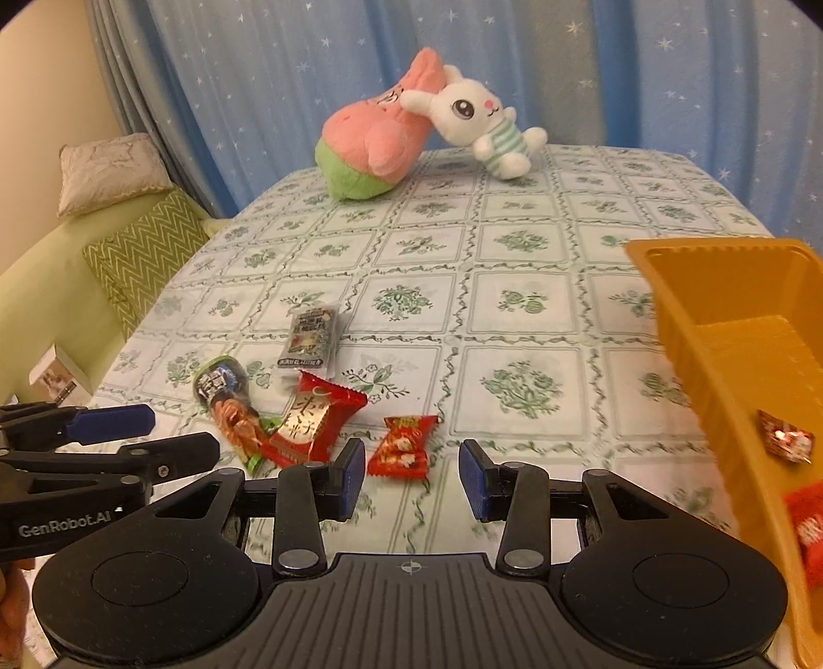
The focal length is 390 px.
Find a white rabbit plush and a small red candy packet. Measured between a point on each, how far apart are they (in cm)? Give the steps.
White rabbit plush: at (479, 119), depth: about 40.7 cm
Small red candy packet: at (404, 448), depth: about 20.2 cm
Offset in the image plane: about 35.4 cm
Depth offset = 40.7 - 20.2 = 20.5 cm
Total distance = sqrt(offset in the image plane^2 + depth offset^2) = sqrt(35.4^2 + 20.5^2) = 40.9 cm
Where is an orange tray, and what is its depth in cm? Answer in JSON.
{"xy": [720, 330], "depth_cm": 22.5}
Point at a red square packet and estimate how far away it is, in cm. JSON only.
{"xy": [314, 422], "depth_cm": 21.3}
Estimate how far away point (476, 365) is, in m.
0.26
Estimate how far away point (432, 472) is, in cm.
20.7
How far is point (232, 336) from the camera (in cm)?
33.6
